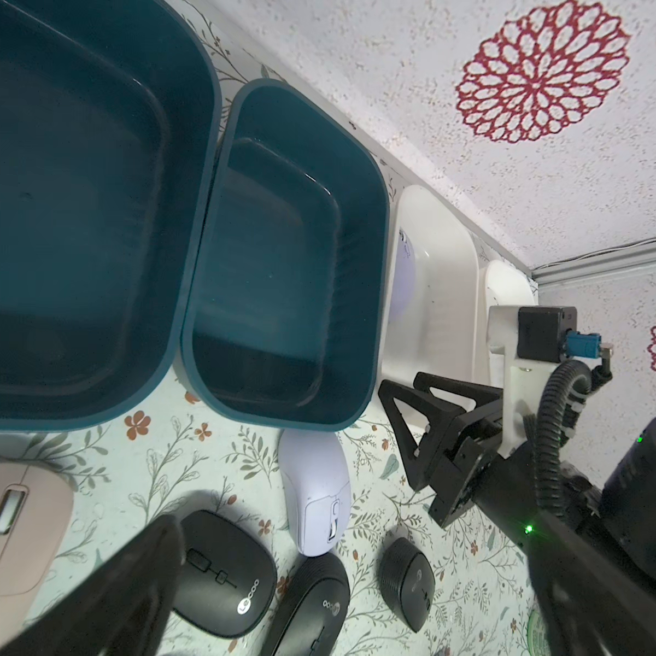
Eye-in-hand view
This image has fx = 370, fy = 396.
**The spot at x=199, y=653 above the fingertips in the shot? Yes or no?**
No.

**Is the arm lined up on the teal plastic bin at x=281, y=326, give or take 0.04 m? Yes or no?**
No

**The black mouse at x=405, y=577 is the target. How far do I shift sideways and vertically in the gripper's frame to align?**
The sideways and vertical offset from the gripper's axis to the black mouse at x=405, y=577 is 0.046 m to the right and 0.290 m down.

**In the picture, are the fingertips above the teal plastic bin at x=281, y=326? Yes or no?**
No.

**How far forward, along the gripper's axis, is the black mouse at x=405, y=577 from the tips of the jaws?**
In the pointing direction, the distance still to close between the jaws and the black mouse at x=405, y=577 is 0.158 m.

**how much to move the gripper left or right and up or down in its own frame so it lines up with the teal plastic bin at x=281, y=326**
The in-plane displacement from the gripper axis to the teal plastic bin at x=281, y=326 amounts to 0.072 m to the left and 0.065 m down.

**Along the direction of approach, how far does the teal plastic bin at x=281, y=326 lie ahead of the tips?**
In the pointing direction, the distance still to close between the jaws and the teal plastic bin at x=281, y=326 is 0.239 m.

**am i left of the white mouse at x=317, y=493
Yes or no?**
No

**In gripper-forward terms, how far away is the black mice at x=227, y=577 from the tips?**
Ignoring sideways offset, the black mice at x=227, y=577 is ahead of the fingertips along the tool axis by 0.087 m.

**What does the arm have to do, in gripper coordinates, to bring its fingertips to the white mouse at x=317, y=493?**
In the end effector's own frame, reaching the white mouse at x=317, y=493 takes a move of 0.035 m to the left, 0.164 m down and 0.149 m forward.

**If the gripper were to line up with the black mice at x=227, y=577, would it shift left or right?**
To line up with the black mice at x=227, y=577, the gripper must shift left.

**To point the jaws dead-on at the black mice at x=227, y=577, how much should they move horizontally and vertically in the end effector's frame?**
The alignment correction needed for the black mice at x=227, y=577 in the gripper's own frame is 0.090 m to the left and 0.168 m down.

